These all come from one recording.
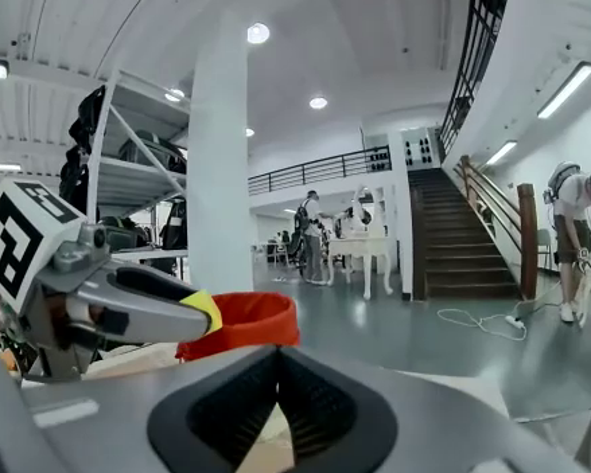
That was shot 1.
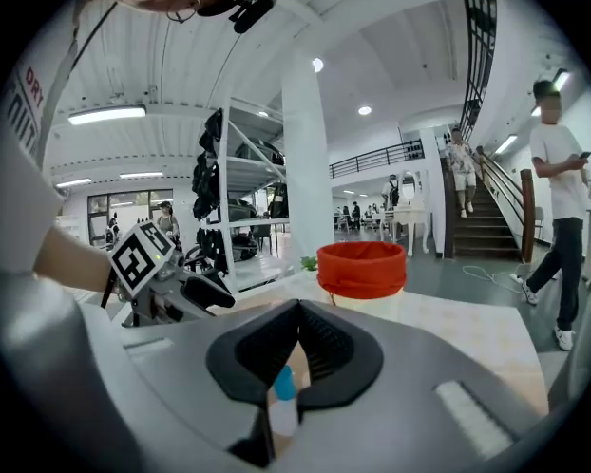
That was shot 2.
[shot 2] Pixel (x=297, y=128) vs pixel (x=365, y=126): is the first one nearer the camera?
Yes.
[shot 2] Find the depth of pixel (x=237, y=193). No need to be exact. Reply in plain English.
1.9m.
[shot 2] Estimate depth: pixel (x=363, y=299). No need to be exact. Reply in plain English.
Maybe 0.2m.
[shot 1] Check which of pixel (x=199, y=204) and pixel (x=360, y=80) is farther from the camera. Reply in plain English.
Pixel (x=360, y=80) is the farther one.
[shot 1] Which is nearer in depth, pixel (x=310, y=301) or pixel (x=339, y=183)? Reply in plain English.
Pixel (x=310, y=301) sits closer.
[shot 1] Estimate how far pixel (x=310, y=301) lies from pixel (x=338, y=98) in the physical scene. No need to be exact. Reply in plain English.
approx 6.3m
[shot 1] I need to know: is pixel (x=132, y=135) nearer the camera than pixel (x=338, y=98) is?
Yes.
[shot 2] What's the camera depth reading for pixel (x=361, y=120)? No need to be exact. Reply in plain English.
I'd say 5.1m.
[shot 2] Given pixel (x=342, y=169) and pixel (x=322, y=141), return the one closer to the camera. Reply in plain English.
Pixel (x=322, y=141).
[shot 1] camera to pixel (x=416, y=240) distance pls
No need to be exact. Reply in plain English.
I'd estimate 2.2m.
